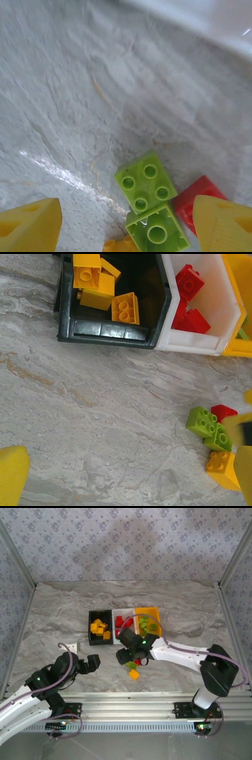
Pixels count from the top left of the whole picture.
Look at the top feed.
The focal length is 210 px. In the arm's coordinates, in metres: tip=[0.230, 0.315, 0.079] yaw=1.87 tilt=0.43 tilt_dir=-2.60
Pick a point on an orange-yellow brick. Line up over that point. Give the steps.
Orange-yellow brick: at (120, 248)
Going straight down, the gripper lands at: (134, 181)
Error right in the picture ≈ -0.012 m
Error up in the picture ≈ -0.051 m
Picture right, in the arm's axes = (cos(yaw), sin(yaw)) = (cos(1.87), sin(1.87)) = (-0.295, 0.956)
Picture up, in the arm's axes = (-sin(yaw), cos(yaw)) = (-0.956, -0.295)
Move = error right · picture right + error up · picture up = -0.012 · (-0.295, 0.956) + (-0.051) · (-0.956, -0.295) = (0.052, 0.004) m
Goal = tip + move = (0.230, 0.315) + (0.052, 0.004) = (0.282, 0.319) m
Length of the move = √(0.052² + 0.004²) = 0.052 m
Lined up before the move (within 0.02 m)? 0.052 ≥ 0.02, so no
